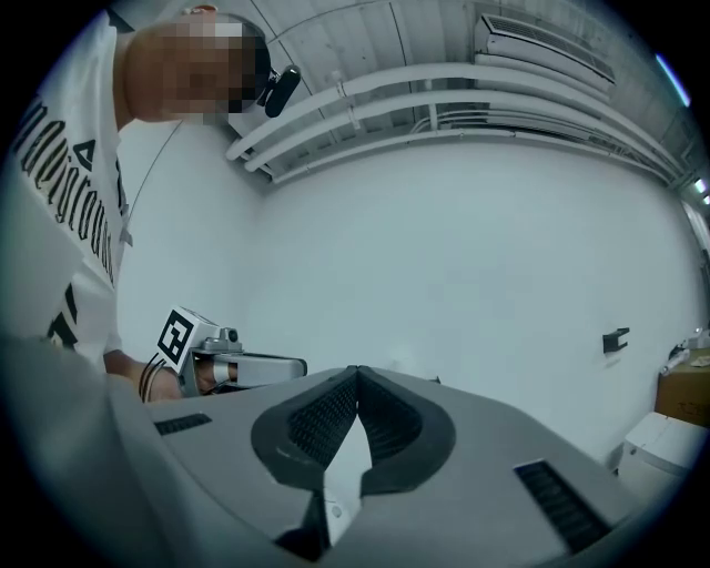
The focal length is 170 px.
* **the spot at (318, 152) depth (from camera) (cm):** 127.4
* **the spot at (307, 285) camera distance (cm):** 89.1
* **nearer item, the spot at (457, 334) vs the spot at (214, 260):** spot at (457, 334)
* **the spot at (224, 269) z-depth (cm):** 91.0
* **the spot at (338, 188) depth (cm):** 102.1
* **line length the spot at (384, 429) to the spot at (338, 188) (cm):** 119.6
